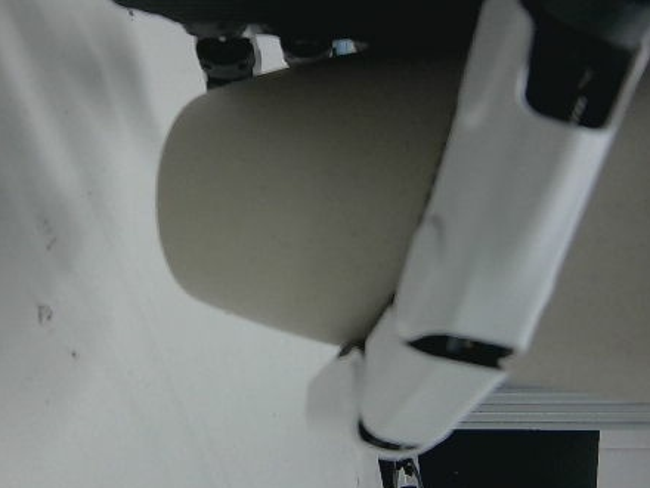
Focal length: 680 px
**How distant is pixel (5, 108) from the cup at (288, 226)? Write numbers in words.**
fourteen centimetres

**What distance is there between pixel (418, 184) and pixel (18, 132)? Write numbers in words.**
sixteen centimetres

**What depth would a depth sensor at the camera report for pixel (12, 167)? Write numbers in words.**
twenty-one centimetres

